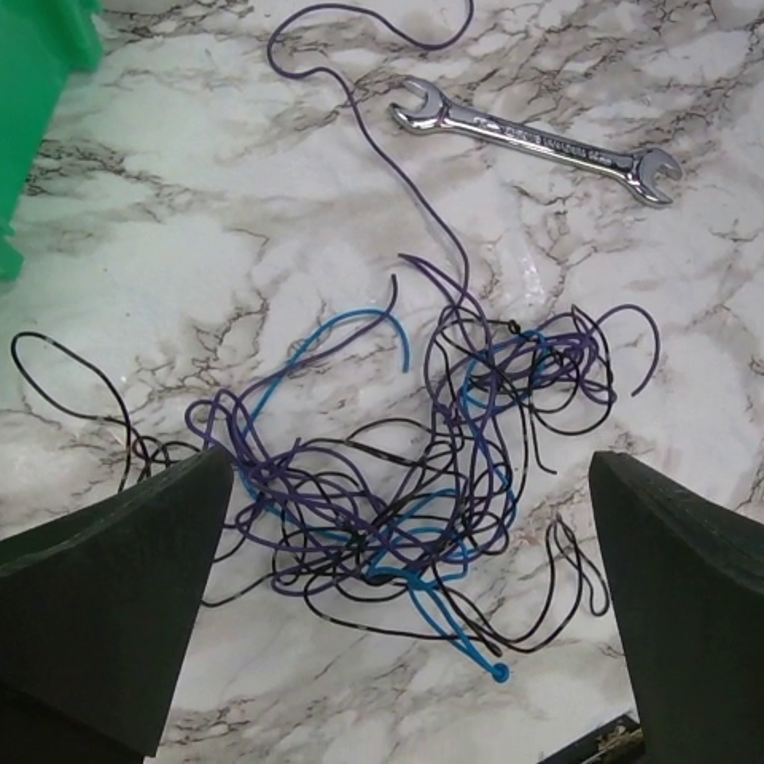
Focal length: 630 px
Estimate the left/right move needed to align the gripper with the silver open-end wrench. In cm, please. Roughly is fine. 5 cm to the right
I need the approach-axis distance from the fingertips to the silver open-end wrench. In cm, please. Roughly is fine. 20 cm
